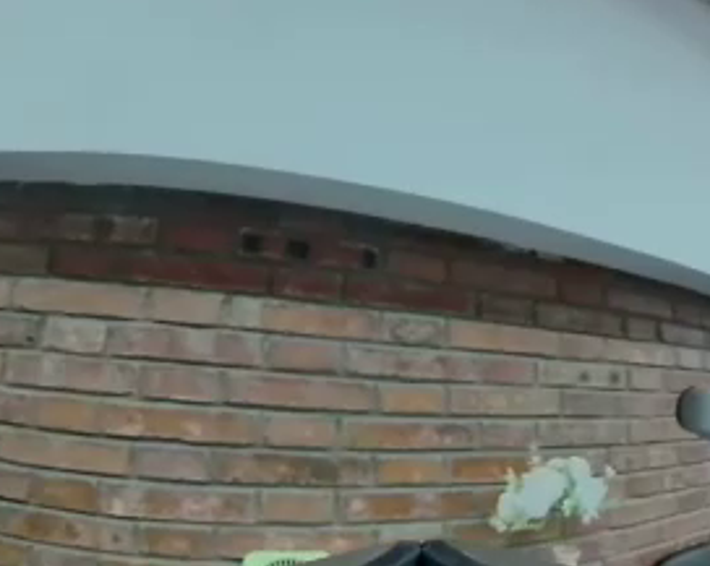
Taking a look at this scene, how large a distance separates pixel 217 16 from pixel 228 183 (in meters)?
0.29

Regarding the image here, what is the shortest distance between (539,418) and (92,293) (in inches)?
30.85

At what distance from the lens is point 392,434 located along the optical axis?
59.2 centimetres

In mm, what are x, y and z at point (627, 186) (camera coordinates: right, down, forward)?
(510, -202, 652)

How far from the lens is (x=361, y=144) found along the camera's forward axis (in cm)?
56.4

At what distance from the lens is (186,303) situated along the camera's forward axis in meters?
0.60

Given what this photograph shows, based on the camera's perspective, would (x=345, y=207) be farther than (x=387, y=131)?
Yes

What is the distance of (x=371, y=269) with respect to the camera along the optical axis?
2.187 feet

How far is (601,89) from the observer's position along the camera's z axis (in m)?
0.72

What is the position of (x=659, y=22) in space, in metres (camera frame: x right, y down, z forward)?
(0.861, -0.830, 0.896)

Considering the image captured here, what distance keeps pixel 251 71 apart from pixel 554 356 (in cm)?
70.6

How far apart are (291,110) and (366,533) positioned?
0.64 meters

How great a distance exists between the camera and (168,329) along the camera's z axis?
58.4 centimetres

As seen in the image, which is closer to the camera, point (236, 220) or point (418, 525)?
point (418, 525)

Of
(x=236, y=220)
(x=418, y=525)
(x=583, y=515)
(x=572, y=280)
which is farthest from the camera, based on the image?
(x=572, y=280)

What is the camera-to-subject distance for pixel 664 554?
0.59 metres

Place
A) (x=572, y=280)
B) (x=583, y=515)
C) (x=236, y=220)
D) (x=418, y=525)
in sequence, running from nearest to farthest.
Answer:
1. (x=583, y=515)
2. (x=418, y=525)
3. (x=236, y=220)
4. (x=572, y=280)

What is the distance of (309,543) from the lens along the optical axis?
0.52 m

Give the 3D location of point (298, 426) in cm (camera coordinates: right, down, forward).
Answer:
(-8.8, 21.4, 57.3)

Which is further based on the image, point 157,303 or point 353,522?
point 157,303

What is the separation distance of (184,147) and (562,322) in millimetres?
707

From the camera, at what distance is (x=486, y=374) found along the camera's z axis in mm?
648

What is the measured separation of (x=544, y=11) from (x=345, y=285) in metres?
0.76
